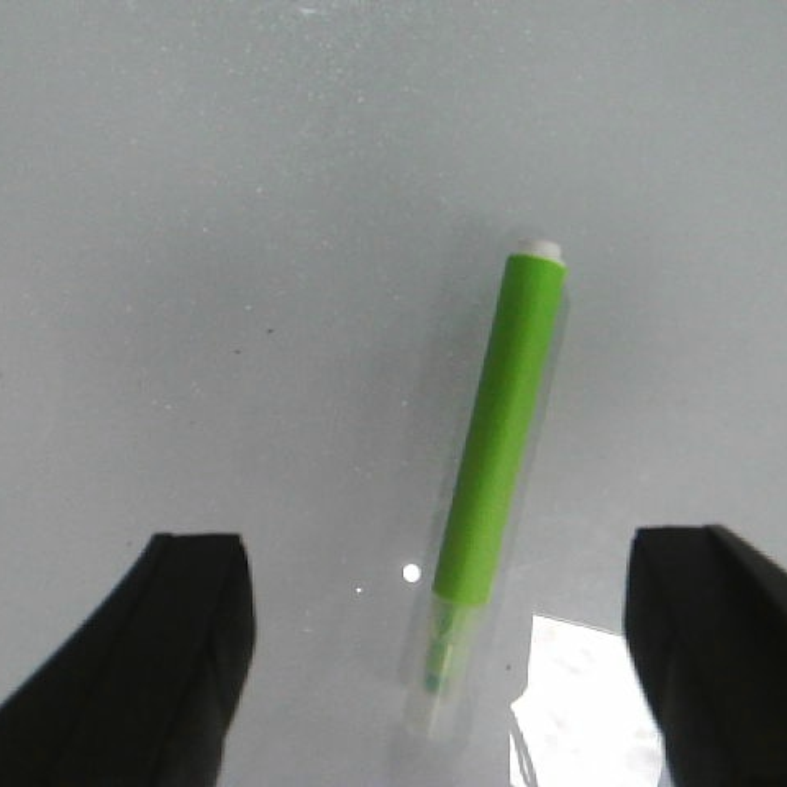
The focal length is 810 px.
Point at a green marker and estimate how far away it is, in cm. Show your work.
Location: (530, 294)
Endpoints: (431, 730), (542, 241)
Apparent span = √((542 - 431)² + (730 - 241)²) = 501 px
Actual span ≈ 13.7 cm
Distance from the camera = focal length × actual span / apparent span = 810 × 13.7 / 501 = 22.1 cm
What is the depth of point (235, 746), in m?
0.22
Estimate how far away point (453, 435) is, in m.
0.22
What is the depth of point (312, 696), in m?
0.22
